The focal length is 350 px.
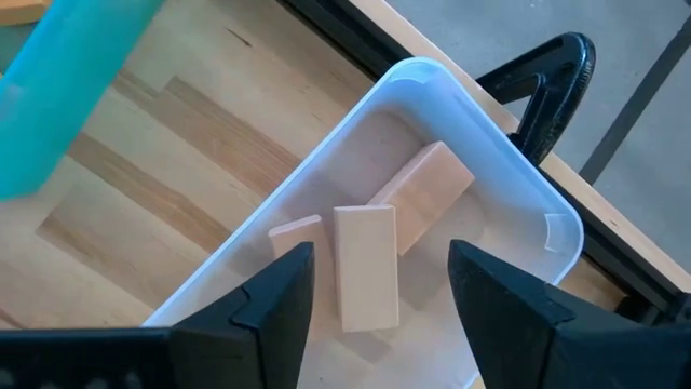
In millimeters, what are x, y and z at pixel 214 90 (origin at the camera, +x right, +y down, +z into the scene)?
(-80, -61, 201)

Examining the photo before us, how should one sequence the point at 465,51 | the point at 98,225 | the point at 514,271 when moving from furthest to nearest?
the point at 465,51, the point at 98,225, the point at 514,271

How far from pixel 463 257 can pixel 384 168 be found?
0.131m

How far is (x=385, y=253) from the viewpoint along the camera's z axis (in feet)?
0.586

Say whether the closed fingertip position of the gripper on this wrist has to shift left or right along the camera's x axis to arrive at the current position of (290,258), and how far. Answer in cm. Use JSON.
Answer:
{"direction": "left", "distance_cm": 2.7}

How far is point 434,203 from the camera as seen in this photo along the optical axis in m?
0.191

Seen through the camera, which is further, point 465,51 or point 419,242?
point 465,51

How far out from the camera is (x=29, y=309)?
18.9cm

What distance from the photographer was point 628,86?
1212mm

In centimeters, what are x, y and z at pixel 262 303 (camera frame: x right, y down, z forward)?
(-1.7, 2.1, 6.7)

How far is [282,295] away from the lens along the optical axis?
0.072 metres

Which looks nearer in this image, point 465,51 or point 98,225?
point 98,225

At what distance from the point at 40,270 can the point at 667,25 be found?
1784 millimetres

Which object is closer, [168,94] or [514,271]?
[514,271]

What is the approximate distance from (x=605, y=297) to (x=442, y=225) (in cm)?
13.9

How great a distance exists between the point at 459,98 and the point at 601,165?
1.314m

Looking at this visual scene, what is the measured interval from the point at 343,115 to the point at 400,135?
0.122ft

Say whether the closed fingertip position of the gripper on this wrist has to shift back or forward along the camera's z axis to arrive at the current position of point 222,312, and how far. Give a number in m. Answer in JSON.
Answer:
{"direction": "back", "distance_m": 0.045}

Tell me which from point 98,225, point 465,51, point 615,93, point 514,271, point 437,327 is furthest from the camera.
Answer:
point 615,93

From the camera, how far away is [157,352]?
0.036 metres

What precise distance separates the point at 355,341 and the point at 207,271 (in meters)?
0.102

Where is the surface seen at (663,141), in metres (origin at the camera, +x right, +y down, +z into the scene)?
(1.117, -0.195, 1.244)

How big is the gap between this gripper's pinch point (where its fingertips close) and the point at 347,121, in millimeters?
64

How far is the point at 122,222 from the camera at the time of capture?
0.196m

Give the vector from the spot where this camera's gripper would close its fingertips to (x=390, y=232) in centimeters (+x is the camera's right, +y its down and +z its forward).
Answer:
(0.9, 0.1, 7.0)

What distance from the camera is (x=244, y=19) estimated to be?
0.202m

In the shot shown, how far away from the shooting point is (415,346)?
0.756 ft
